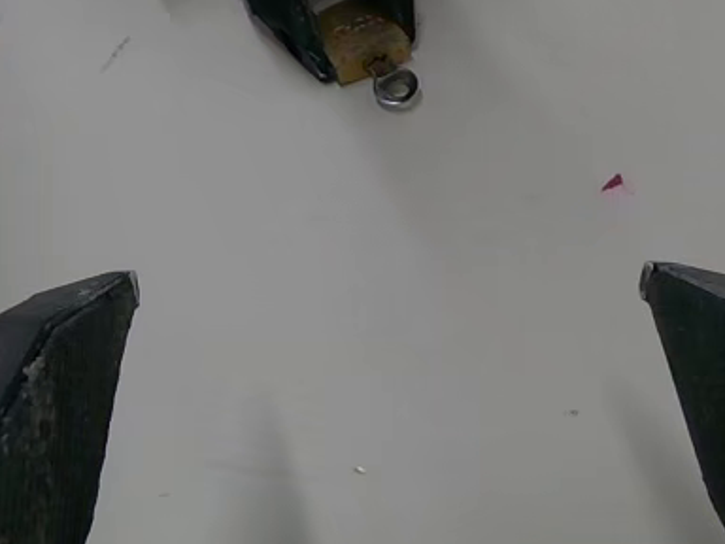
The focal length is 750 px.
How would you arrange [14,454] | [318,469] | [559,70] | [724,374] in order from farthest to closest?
1. [559,70]
2. [318,469]
3. [724,374]
4. [14,454]

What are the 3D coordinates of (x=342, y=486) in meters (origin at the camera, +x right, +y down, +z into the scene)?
(-0.004, 0.047, 0.167)

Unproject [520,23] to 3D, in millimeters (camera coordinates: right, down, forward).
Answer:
(49, -78, 231)

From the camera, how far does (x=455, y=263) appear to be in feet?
0.632

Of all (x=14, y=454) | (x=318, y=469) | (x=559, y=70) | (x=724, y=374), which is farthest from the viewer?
(x=559, y=70)

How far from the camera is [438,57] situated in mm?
226

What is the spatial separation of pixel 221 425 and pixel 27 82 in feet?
0.415

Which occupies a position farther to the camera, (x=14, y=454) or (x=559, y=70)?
(x=559, y=70)

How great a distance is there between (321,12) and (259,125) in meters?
0.041

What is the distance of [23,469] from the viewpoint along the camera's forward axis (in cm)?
6.6

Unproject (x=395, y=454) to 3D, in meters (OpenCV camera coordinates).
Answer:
(0.007, 0.040, 0.169)

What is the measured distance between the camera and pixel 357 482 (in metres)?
0.167

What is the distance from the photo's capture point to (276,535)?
0.162m

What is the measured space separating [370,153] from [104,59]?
9.4 cm

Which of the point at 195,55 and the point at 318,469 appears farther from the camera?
the point at 195,55

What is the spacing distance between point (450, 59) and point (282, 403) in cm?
11.7

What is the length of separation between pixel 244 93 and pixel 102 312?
0.146 meters

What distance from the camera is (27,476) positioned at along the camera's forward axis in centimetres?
6.7

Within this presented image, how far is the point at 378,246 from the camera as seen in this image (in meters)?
0.196

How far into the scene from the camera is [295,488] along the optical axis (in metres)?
0.167

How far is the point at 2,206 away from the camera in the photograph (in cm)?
19.7

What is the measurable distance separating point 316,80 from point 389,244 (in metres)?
0.061

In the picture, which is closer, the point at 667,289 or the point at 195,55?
the point at 667,289
